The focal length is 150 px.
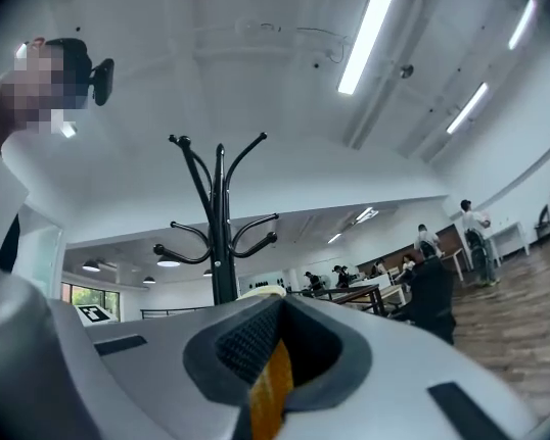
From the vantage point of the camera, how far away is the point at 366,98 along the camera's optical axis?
189.0 centimetres

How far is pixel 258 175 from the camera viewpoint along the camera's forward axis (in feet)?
7.296

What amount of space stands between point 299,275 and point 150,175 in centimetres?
575.9

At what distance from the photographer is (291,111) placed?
2.196 meters

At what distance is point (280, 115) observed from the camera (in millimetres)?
2248

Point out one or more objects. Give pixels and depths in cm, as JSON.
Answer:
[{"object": "coat rack", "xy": [222, 229], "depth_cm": 35.5}]

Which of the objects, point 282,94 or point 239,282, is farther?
point 239,282

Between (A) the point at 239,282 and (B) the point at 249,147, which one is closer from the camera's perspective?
(B) the point at 249,147

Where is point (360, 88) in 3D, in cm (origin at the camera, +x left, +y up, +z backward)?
(-130.1, 206.8, -176.5)

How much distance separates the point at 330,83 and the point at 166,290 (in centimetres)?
842.7

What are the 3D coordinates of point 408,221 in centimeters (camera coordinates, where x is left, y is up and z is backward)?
(-420.0, -2.5, -391.8)

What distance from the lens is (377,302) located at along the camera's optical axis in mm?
1571

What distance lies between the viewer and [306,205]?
2029 millimetres

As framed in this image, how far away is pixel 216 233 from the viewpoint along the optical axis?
1.098 ft

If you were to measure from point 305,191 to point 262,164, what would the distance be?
2.597ft

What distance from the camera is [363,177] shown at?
7.846 ft

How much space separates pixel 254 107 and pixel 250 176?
3.660 ft
